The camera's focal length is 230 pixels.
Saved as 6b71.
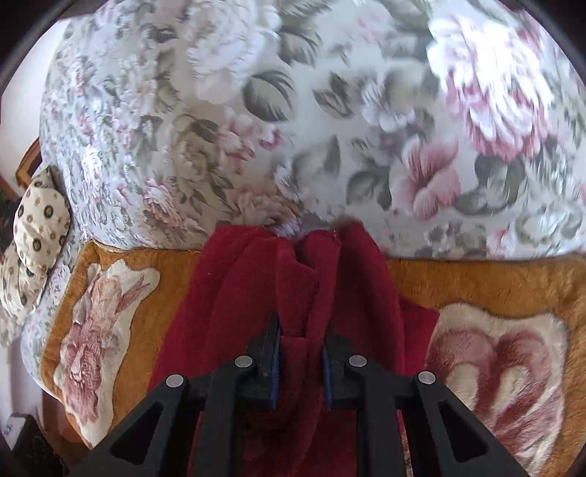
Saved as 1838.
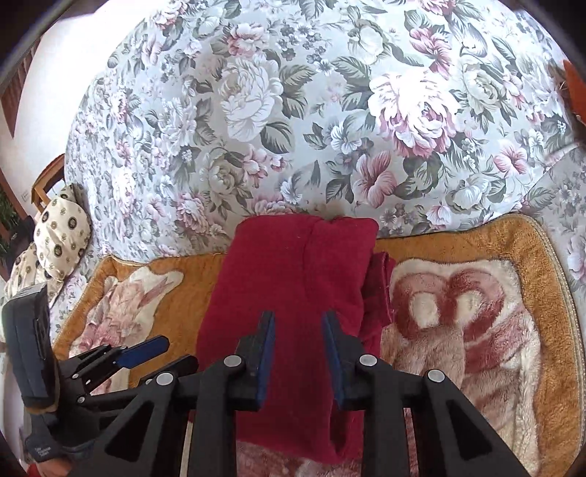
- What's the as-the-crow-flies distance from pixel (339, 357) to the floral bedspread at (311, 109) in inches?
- roughly 11.1 in
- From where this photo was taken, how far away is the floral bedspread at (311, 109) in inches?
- roughly 9.6 in
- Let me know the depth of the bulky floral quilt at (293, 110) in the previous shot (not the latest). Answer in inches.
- roughly 5.7 in
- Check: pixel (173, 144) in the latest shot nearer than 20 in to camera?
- yes
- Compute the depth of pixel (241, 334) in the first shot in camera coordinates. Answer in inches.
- roughly 4.4 in
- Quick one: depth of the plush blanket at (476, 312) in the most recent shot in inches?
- roughly 6.7 in
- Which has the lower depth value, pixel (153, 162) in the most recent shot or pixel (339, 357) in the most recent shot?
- pixel (339, 357) in the most recent shot
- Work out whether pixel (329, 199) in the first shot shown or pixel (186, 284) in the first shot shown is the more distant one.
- pixel (186, 284) in the first shot shown
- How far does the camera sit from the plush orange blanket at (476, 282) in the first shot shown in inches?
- roughly 6.2 in
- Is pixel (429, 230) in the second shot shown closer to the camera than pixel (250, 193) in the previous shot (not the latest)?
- no
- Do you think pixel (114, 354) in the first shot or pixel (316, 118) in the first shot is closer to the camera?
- pixel (316, 118) in the first shot
